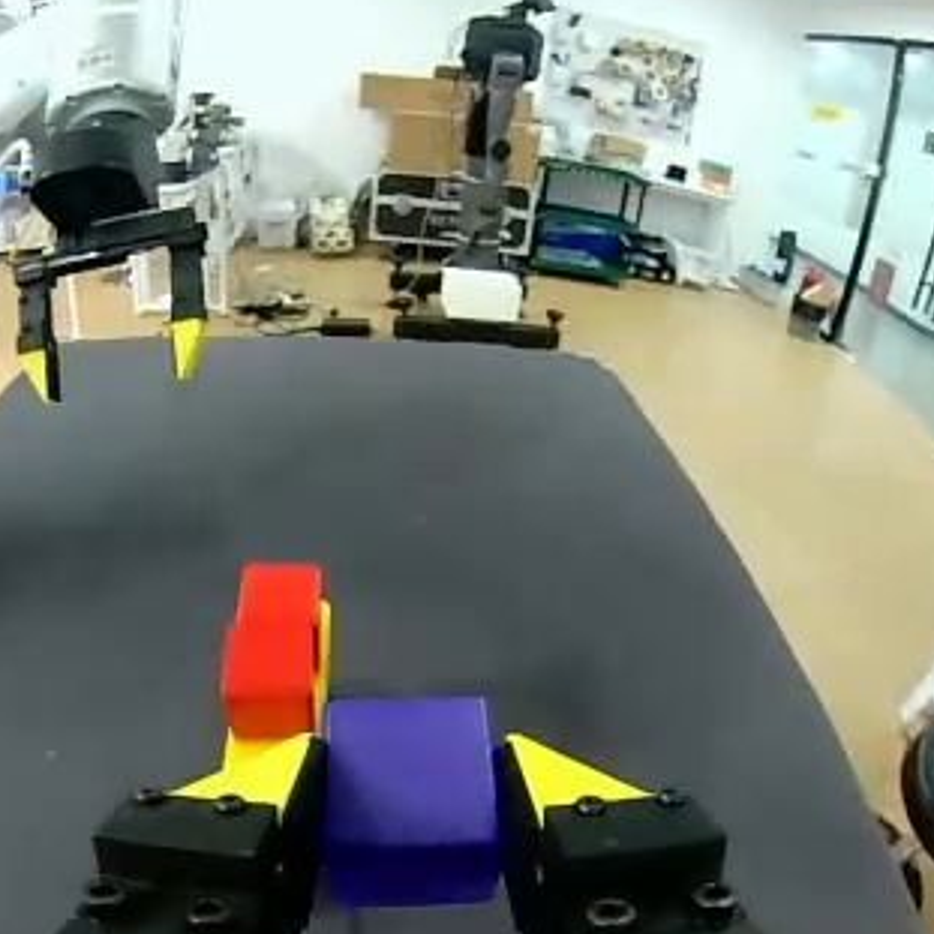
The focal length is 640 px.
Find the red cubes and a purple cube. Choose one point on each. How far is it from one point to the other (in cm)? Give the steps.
Red cubes: at (274, 647), depth ≈ 20.6 cm
Purple cube: at (409, 794), depth ≈ 9.2 cm
Gap in the image plane ≈ 5.0 cm
Depth gap = 20.6 − 9.2 = 11.4 cm
Total distance = √(gap in the image plane² + depth gap²) = √(5.0² + 11.4²) = 12.4 cm
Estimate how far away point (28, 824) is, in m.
0.23
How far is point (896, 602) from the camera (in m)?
1.60
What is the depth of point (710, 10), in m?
3.11
